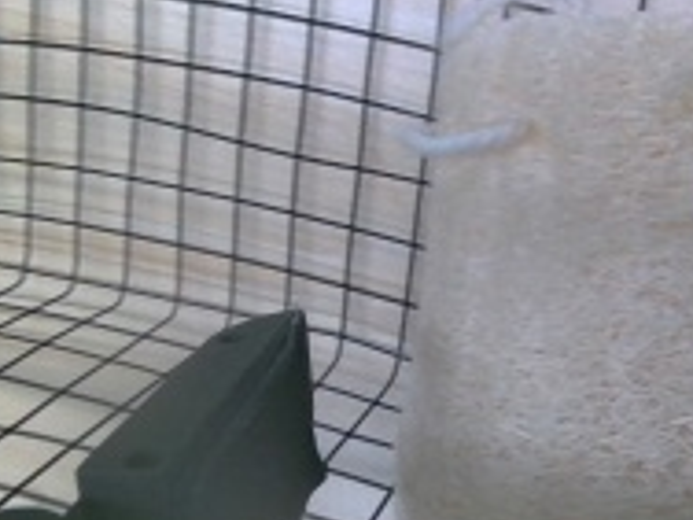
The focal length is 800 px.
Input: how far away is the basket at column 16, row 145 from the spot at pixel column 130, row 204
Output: roughly 3.2 centimeters
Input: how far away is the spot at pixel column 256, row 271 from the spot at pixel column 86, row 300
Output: roughly 4.6 centimeters
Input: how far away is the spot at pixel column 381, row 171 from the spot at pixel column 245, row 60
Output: roughly 3.7 centimeters
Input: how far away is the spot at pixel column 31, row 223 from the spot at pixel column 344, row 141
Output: roughly 8.3 centimeters
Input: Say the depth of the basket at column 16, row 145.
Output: The basket at column 16, row 145 sits about 20.5 centimeters away.
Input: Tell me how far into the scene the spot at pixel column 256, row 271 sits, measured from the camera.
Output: It's about 18.5 centimeters away.
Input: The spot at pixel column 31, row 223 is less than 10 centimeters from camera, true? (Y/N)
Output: N
